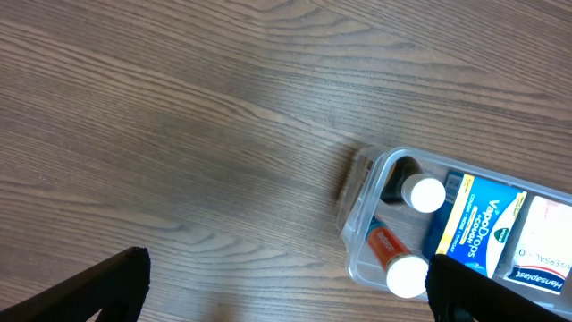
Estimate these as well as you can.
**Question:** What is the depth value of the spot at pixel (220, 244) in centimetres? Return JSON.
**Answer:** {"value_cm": 35.2}

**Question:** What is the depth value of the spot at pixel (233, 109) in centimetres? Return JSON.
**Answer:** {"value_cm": 32.7}

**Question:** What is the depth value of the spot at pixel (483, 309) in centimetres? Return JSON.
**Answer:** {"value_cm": 6.9}

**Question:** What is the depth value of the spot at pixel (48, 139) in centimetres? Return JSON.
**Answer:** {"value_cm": 31.7}

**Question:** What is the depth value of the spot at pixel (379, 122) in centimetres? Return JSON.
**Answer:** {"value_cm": 34.2}

